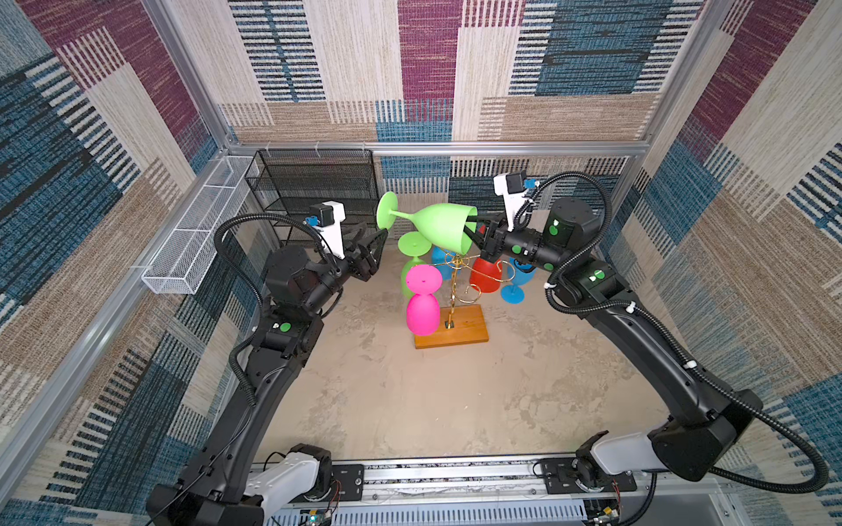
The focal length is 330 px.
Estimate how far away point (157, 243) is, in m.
0.692
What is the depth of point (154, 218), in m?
0.705
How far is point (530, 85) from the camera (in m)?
0.848
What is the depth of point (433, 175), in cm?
106.1
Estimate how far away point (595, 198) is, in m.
1.137
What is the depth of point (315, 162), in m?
1.009
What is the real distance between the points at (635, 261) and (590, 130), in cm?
42.9
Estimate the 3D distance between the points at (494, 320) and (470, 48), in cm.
71.7
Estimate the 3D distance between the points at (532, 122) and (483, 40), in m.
0.259
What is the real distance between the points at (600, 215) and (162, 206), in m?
1.289
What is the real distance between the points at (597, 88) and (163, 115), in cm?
103.4
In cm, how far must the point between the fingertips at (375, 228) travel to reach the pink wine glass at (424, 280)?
14.5
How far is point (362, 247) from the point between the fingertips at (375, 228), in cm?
9.1
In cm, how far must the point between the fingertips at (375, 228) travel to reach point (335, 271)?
12.7
